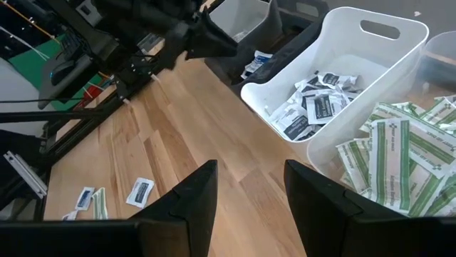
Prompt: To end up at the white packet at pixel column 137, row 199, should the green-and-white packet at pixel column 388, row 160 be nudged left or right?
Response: left

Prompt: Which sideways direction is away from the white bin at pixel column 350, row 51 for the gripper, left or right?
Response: left

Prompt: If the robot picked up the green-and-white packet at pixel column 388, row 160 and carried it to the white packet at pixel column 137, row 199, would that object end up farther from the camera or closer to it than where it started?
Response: farther

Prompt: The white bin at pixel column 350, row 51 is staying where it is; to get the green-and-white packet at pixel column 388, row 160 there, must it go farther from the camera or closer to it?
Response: farther

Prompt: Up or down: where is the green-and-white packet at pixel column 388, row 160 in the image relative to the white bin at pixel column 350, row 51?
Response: down

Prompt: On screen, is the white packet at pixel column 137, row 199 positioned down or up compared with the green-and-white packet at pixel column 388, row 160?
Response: down

